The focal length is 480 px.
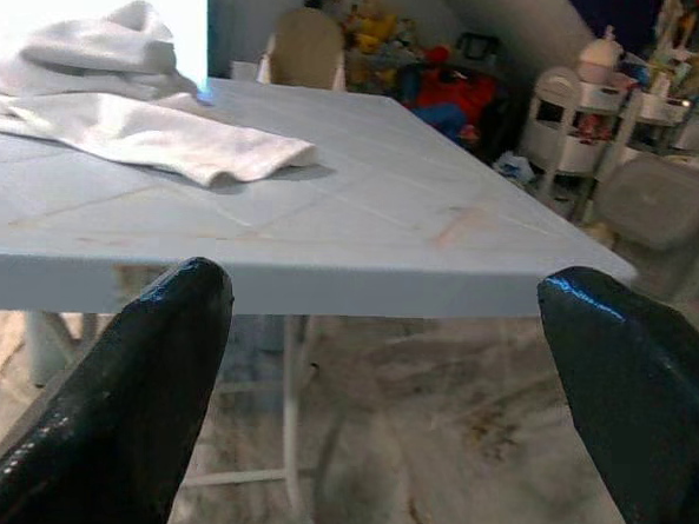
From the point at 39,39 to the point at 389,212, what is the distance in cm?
37.6

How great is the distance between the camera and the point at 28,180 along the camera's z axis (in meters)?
0.381

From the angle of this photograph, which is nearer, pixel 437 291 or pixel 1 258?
pixel 1 258

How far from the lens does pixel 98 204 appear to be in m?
0.361

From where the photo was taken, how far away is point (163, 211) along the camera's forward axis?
36.3 cm

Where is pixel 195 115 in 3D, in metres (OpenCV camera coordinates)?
(-0.159, -0.151, 0.483)

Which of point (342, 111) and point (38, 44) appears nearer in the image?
point (38, 44)

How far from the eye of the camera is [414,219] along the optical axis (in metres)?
0.423

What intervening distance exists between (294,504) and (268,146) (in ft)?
2.373

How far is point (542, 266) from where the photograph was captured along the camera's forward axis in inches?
14.74

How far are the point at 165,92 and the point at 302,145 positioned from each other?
0.570 ft

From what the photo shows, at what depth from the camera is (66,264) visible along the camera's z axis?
0.943 feet

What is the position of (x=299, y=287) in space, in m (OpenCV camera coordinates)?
(-0.033, 0.017, 0.318)

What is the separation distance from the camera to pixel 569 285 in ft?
0.299

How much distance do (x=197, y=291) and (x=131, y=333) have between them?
0.68 inches

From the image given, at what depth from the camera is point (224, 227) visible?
35.2 centimetres

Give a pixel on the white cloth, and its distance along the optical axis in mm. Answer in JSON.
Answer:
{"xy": [136, 117], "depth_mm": 457}

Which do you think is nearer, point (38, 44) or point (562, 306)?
point (562, 306)
